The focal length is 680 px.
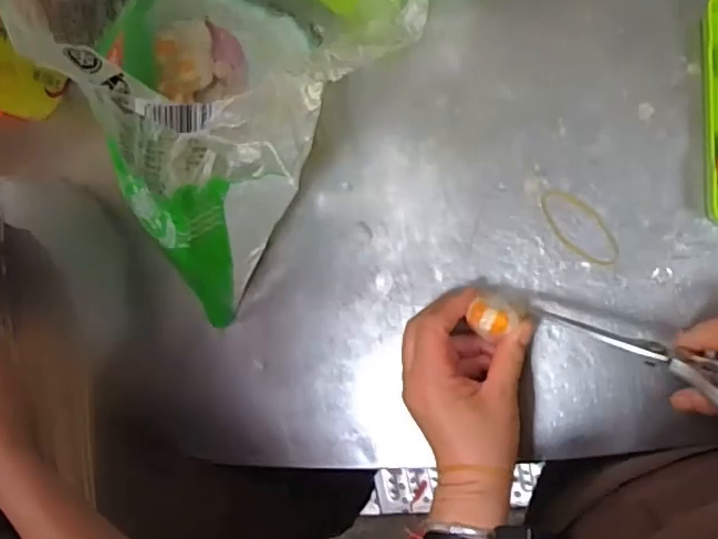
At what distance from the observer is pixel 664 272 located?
0.440m

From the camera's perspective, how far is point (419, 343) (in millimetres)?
444

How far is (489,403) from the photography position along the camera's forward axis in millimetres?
429

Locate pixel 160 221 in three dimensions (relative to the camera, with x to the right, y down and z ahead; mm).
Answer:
(-139, -28, 454)

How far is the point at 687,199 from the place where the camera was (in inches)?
17.19

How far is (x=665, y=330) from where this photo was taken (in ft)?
1.446

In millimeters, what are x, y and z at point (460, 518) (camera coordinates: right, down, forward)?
(55, 159, 416)

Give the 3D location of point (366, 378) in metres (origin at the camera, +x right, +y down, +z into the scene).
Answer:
(0.003, 0.081, 0.517)

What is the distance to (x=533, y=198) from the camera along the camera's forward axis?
1.550ft

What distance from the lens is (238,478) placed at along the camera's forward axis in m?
0.597

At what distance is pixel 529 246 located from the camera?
0.473m

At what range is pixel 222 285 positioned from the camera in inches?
20.35
